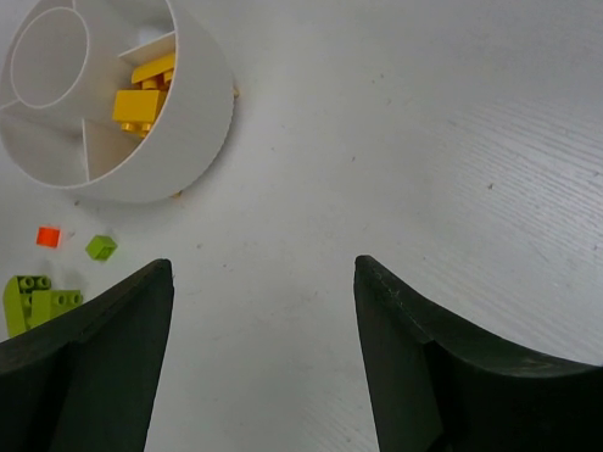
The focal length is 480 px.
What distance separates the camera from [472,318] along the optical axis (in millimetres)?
291

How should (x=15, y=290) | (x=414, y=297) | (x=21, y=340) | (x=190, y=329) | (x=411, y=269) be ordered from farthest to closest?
(x=15, y=290) > (x=190, y=329) > (x=411, y=269) > (x=414, y=297) > (x=21, y=340)

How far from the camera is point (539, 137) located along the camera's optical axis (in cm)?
28.8

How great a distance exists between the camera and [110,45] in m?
0.28

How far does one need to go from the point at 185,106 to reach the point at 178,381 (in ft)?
0.66

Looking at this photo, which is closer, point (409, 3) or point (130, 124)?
point (130, 124)

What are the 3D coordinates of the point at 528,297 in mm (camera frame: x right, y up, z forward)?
(129, -41, 282)

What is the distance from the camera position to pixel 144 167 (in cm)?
28.7

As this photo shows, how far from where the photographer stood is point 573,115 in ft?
0.93

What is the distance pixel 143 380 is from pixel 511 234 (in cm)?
23.9

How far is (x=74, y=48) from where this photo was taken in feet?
0.96

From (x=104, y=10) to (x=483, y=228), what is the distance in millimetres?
294

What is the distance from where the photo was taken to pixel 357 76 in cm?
33.0

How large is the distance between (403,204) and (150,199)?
17.6 cm

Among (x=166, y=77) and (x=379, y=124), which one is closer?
(x=166, y=77)

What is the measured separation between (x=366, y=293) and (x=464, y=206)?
0.628ft

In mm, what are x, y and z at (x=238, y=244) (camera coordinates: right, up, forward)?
(-46, -13, 348)

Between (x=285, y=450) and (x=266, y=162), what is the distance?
0.20 m

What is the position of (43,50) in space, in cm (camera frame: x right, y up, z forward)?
(-16.2, 11.0, 28.8)

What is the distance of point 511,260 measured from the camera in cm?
28.7

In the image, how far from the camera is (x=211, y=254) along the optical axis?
1.163ft

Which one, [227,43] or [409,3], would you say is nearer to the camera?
[409,3]

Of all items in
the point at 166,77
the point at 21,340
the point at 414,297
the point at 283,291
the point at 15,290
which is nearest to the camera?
the point at 21,340
